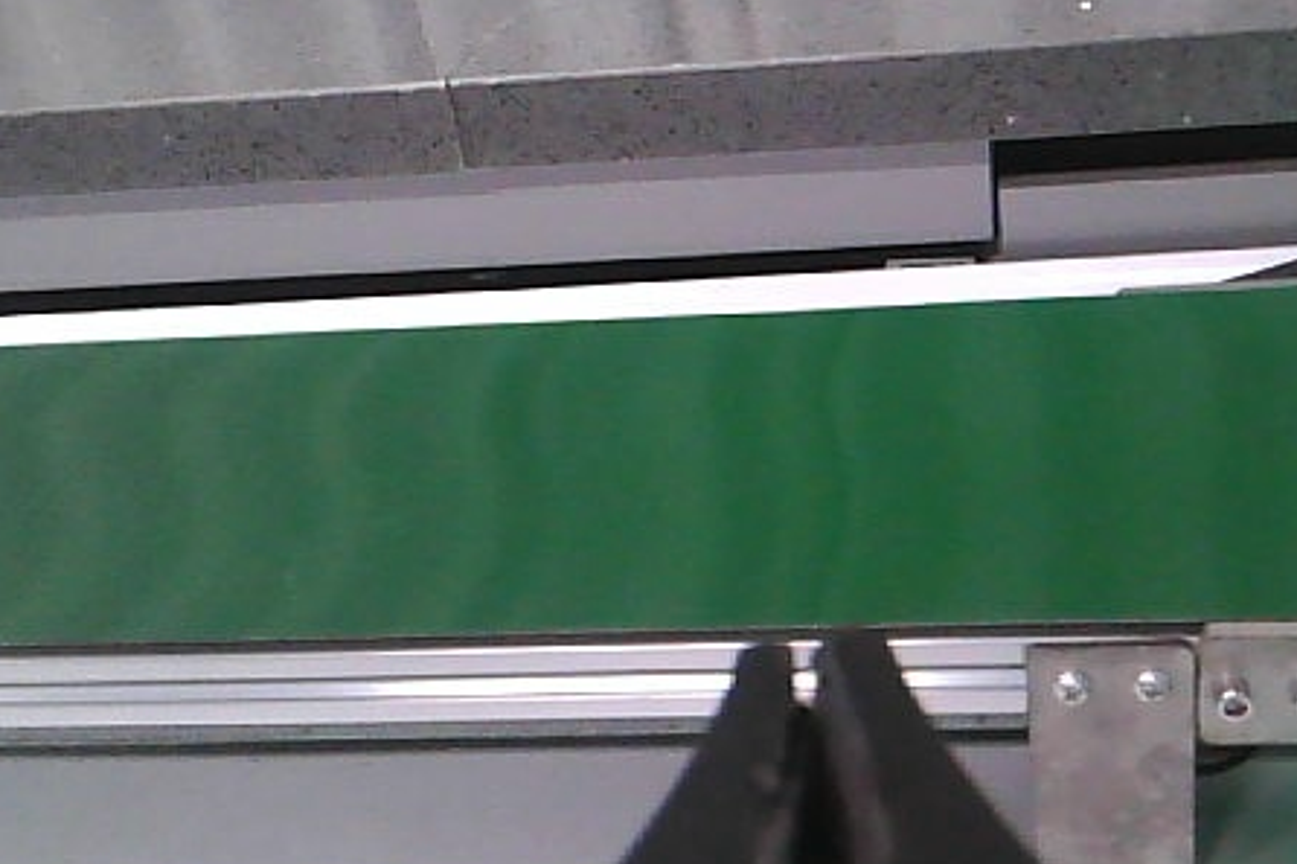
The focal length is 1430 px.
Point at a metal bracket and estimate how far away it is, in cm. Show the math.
Position in the image: (1109, 702)
Opposite edges: (1033, 766), (1193, 766)
Span in the image = 1193 − 1033 = 160 px
Real span ≈ 3.3 cm
Depth = focal length × real span ÷ span in the image = 1430 × 3.3 ÷ 160 = 29.5 cm
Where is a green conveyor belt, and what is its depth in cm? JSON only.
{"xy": [1225, 449], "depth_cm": 34.2}
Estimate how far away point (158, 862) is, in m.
0.35
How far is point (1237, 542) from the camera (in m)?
0.31
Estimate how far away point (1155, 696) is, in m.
0.29
